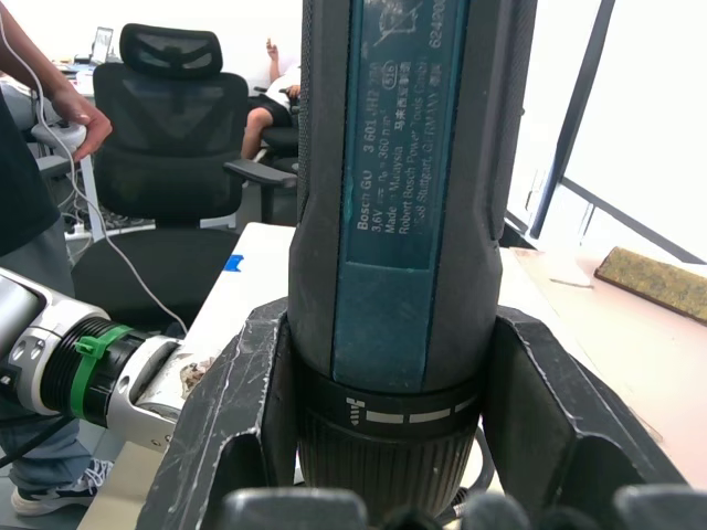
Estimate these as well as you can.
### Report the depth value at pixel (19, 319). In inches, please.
about 9.4 in

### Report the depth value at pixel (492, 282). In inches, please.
about 2.7 in

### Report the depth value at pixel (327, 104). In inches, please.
about 2.4 in

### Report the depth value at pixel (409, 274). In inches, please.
about 2.5 in

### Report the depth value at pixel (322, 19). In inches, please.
about 2.4 in

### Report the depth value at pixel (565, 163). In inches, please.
about 54.8 in

